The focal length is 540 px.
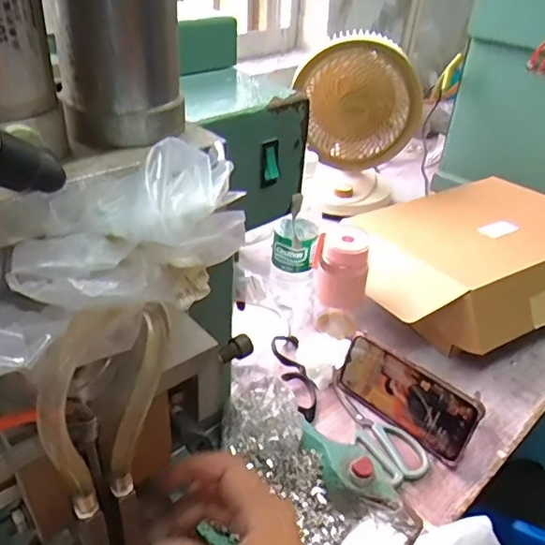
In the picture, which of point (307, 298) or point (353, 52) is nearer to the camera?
point (307, 298)

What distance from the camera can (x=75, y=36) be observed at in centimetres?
15.8

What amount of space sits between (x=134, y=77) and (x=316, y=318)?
0.621 m

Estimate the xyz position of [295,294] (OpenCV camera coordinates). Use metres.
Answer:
(0.036, 0.035, 0.841)

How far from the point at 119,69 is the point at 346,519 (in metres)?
0.416

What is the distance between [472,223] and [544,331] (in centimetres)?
38.2

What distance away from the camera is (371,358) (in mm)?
630

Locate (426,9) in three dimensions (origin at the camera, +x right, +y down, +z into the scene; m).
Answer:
(0.420, -0.716, 1.461)

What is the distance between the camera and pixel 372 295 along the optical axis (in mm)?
718

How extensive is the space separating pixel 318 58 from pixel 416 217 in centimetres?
44.5

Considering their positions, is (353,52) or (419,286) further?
(353,52)

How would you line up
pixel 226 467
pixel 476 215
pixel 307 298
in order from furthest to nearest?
pixel 476 215
pixel 307 298
pixel 226 467

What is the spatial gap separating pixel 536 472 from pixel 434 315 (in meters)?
0.985

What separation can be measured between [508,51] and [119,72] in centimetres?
108.4

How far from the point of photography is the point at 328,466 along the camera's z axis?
49.4cm

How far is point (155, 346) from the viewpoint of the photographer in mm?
200

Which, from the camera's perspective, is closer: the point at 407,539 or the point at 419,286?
the point at 407,539

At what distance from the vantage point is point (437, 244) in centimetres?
119.2

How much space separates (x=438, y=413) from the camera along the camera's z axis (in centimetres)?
58.4

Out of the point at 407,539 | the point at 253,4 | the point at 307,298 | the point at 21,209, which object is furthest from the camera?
the point at 253,4

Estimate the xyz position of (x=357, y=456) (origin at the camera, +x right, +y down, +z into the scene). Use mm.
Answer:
(78, 170, 494)

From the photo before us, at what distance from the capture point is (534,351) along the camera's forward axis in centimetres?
73.9

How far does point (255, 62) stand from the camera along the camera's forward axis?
4.283ft
